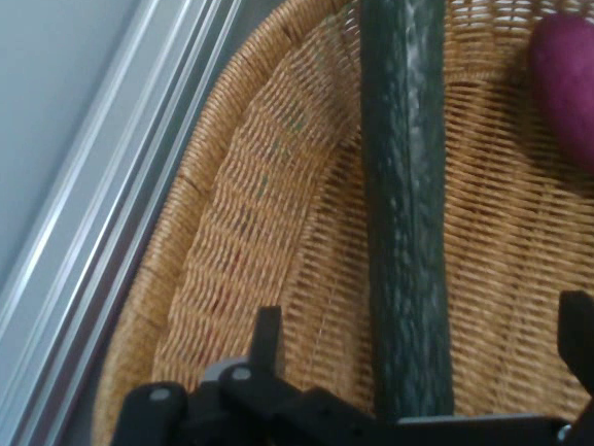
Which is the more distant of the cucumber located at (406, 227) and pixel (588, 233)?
Pixel (588, 233).
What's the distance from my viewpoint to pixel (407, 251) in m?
0.258 m.
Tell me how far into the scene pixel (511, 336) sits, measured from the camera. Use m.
0.294 m.
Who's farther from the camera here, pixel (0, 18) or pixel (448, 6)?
Pixel (0, 18).
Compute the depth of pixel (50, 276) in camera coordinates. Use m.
0.392 m.
